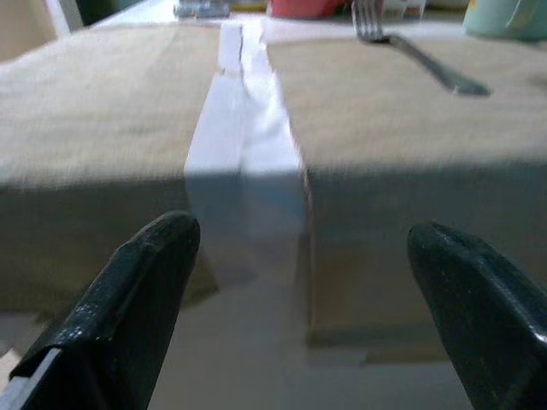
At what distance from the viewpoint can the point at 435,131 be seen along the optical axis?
0.158m

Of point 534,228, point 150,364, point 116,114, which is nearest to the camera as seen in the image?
point 150,364

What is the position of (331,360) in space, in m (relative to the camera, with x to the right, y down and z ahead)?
(0.040, 0.117, 0.259)

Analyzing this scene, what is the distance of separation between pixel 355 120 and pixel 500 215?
0.257 feet

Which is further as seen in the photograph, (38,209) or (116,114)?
(116,114)

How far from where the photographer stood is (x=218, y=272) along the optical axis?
17.8 cm

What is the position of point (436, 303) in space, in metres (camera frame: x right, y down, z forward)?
(0.040, 0.025, 0.086)

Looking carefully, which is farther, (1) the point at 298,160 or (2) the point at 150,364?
(1) the point at 298,160

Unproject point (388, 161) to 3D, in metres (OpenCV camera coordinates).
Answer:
(0.045, -0.017, 0.139)

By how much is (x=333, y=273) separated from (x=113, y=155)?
0.376ft

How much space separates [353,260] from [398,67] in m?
0.150

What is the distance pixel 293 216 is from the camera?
148 mm

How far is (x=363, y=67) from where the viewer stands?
9.56 inches

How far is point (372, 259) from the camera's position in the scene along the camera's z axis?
0.167 meters

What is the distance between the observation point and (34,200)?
0.451ft

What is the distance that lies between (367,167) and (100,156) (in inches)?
4.38

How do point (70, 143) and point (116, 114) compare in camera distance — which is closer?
point (70, 143)

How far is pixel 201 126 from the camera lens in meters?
0.168

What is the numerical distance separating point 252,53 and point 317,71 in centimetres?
7.5

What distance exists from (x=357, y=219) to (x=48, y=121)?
0.162m

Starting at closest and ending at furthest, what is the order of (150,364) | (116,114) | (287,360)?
(150,364) → (116,114) → (287,360)

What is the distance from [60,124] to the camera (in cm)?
17.4

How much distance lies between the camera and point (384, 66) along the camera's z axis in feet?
0.804
